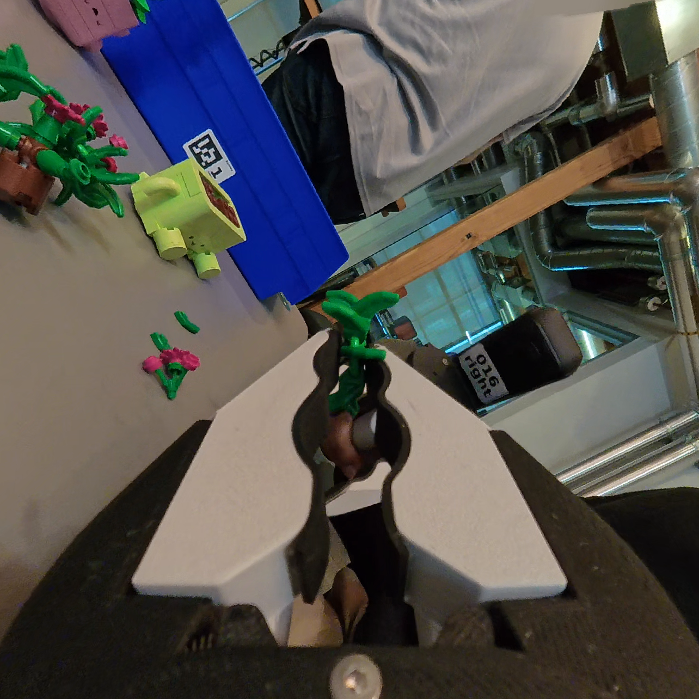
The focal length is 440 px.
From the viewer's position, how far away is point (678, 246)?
252.0 cm

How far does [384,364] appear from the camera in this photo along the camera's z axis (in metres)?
0.119

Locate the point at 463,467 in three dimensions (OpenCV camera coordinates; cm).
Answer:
(2.2, 2.3, 8.2)

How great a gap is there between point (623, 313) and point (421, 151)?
334.8 cm

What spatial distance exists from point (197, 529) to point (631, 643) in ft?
0.213

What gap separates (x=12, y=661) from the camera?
0.054 meters

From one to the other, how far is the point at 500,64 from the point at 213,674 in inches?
35.44

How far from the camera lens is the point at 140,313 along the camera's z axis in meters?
0.211

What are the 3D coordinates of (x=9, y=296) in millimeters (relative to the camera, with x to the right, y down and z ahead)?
(-104, -15, 139)

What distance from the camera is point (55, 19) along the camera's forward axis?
304mm

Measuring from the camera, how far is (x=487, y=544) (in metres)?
0.067

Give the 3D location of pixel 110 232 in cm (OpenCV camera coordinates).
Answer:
(-11.9, -5.7, 22.8)

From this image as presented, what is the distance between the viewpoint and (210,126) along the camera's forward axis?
404 mm

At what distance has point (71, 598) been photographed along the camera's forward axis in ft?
0.199

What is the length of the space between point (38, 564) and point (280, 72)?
0.901m

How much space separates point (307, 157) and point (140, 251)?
701 millimetres

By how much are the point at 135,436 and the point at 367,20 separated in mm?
765

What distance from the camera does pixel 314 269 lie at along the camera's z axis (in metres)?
0.446
